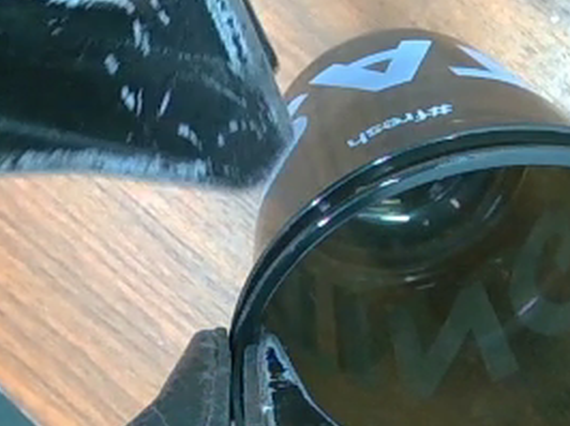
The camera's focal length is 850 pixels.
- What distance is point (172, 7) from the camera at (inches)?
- 4 inches.
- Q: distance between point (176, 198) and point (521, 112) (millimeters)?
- 140 millimeters.
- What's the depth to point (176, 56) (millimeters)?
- 102 millimeters.
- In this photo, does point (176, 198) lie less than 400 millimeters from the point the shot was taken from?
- Yep.
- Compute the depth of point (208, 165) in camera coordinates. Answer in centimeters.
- 12 centimeters.
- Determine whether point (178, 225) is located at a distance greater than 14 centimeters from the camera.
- Yep.
